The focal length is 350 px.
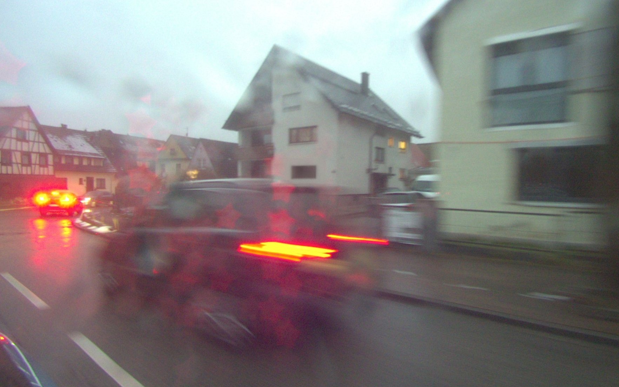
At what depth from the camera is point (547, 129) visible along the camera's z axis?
8.50 metres

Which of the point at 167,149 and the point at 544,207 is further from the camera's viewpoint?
the point at 167,149

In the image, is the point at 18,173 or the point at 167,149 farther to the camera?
the point at 167,149

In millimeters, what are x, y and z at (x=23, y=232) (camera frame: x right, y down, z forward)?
(-11106, 1458, 13407)

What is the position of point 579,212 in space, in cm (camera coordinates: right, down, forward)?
(621, 43, 820)

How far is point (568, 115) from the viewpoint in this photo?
8.29 metres

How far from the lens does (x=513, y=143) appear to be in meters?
8.89

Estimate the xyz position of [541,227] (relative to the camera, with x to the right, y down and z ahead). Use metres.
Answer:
(5.61, 0.79, 8.61)

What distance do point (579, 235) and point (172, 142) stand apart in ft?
198

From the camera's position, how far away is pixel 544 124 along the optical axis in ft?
28.0

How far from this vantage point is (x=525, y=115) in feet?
28.8

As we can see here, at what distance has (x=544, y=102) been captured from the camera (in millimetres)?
8556

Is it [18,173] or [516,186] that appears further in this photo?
[18,173]

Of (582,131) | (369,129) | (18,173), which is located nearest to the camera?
(582,131)

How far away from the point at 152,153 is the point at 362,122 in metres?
47.8

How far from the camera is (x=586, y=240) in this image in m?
8.12

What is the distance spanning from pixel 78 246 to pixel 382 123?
24.2 m

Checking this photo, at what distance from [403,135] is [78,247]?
31043 mm

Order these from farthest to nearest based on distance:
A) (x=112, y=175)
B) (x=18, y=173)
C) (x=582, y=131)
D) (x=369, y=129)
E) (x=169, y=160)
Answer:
1. (x=169, y=160)
2. (x=112, y=175)
3. (x=18, y=173)
4. (x=369, y=129)
5. (x=582, y=131)

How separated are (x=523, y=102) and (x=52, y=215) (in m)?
26.5

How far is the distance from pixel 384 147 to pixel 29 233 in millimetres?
26268

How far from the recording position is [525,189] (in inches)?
347

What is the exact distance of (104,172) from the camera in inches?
1850
